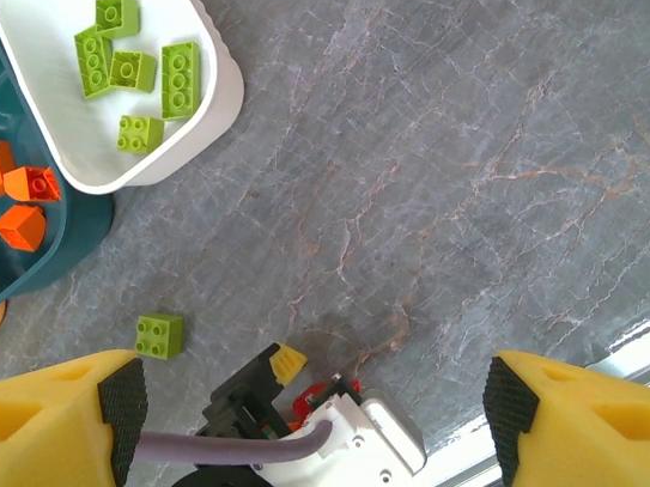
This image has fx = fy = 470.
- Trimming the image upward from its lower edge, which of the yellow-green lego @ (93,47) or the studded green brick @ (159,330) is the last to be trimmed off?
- the yellow-green lego
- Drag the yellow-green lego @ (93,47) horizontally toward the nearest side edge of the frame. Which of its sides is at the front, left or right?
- left
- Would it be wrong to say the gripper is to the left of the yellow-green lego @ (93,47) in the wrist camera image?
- yes
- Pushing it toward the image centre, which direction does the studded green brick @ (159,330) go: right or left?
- right
